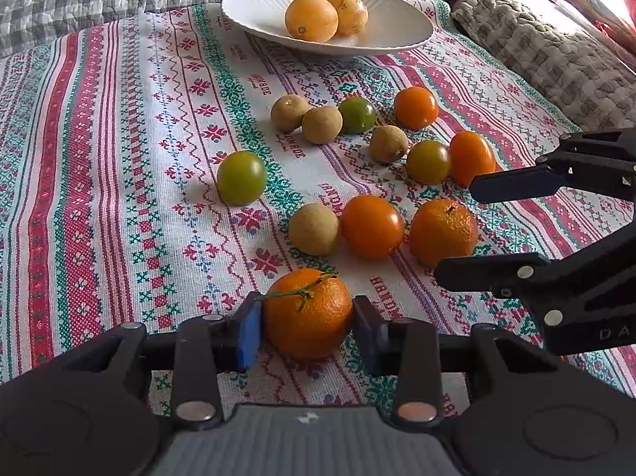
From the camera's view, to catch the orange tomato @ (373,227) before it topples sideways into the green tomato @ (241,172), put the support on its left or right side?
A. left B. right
A

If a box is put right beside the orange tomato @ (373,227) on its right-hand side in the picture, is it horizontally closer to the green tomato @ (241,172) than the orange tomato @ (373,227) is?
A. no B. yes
A

